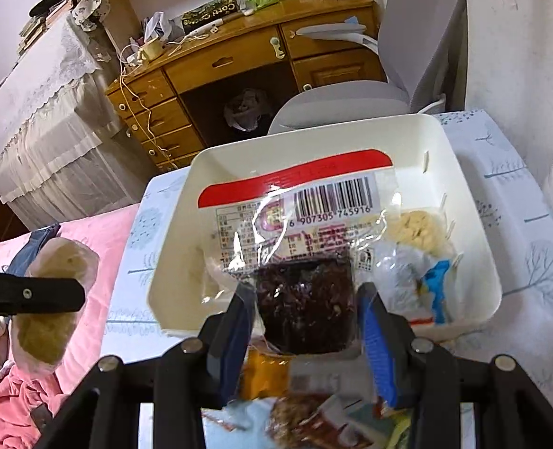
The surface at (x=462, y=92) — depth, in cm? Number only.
45.8
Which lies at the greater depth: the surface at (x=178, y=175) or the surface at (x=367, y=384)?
surface at (x=178, y=175)
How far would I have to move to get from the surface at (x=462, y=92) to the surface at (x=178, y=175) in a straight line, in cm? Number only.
59.5
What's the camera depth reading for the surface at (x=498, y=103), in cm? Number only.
33.7
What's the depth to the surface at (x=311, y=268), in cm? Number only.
11.1
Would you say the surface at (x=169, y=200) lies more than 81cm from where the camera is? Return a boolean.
False
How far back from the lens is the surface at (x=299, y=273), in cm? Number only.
11.2
